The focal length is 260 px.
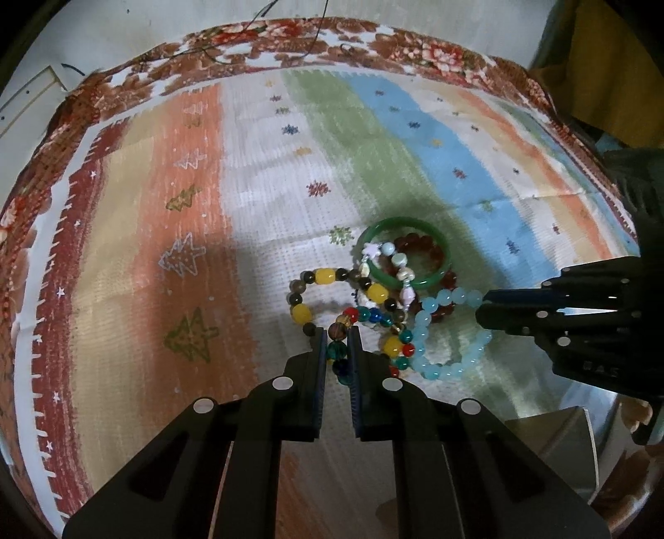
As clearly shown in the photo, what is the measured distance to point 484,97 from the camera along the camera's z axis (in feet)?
1.736

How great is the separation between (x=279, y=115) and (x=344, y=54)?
0.432 m

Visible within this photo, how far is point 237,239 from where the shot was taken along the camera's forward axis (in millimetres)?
197

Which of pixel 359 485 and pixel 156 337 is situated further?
pixel 156 337

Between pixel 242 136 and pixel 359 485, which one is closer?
pixel 359 485

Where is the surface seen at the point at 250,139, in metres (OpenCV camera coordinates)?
(-0.103, -0.162, 0.263)

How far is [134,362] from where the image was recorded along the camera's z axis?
136 millimetres

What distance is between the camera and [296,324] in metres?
0.172

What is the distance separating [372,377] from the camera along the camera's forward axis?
84mm

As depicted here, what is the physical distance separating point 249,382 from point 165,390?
63mm

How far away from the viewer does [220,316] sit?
6.51 inches

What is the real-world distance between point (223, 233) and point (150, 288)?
0.079 m

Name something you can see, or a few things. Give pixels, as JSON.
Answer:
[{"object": "multicolored bead bracelet", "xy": [338, 350]}]

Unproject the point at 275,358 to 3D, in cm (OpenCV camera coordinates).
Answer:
(-4.0, 5.5, 15.8)

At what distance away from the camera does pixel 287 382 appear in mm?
79

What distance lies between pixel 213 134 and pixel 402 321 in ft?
1.005

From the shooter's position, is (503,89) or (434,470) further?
(503,89)

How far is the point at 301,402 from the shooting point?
0.243 ft
